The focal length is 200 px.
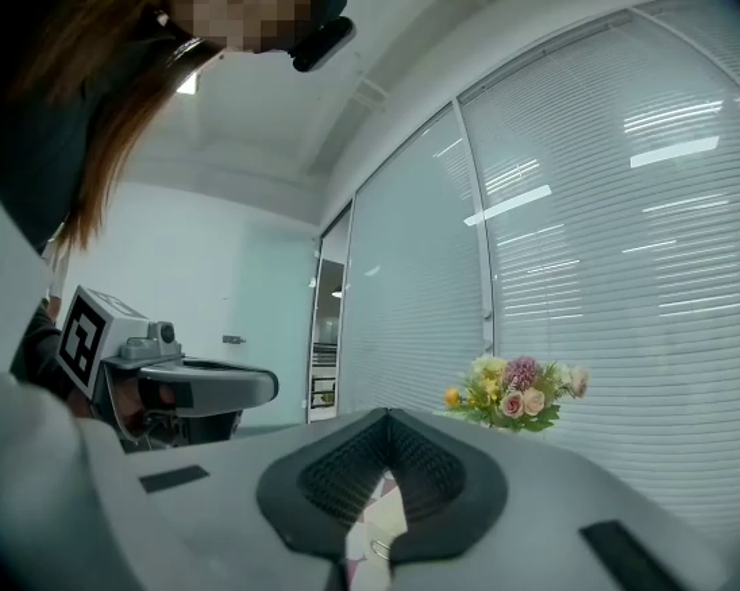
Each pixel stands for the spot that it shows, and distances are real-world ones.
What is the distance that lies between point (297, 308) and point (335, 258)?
776mm

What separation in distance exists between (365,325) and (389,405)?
477mm

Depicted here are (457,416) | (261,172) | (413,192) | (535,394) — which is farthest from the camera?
(261,172)

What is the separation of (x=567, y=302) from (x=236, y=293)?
243.5 cm

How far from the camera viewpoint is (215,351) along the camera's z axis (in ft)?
5.68

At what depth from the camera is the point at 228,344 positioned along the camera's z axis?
181.0cm

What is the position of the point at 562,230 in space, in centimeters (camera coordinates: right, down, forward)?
(50.6, -18.4, 40.0)

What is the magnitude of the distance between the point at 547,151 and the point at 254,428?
2826mm

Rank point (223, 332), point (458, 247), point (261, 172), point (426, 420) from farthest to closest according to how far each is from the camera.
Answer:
point (261, 172), point (223, 332), point (458, 247), point (426, 420)

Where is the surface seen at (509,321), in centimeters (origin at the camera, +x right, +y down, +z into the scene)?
(39.7, 7.2, 50.1)

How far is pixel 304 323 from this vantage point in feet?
7.36

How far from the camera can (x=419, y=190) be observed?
96.2 cm

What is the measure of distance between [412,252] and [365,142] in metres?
1.57

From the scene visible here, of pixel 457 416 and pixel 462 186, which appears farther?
pixel 462 186

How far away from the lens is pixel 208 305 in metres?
1.79

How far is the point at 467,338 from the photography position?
61.5cm

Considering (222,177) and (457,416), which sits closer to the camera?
(457,416)

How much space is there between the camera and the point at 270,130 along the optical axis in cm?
208.0

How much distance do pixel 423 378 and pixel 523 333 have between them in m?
0.42

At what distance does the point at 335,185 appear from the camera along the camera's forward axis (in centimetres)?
229.8

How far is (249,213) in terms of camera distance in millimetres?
2150

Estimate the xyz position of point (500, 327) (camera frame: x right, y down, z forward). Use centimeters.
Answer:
(38.0, 9.1, 52.4)

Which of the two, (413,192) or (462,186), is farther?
(413,192)
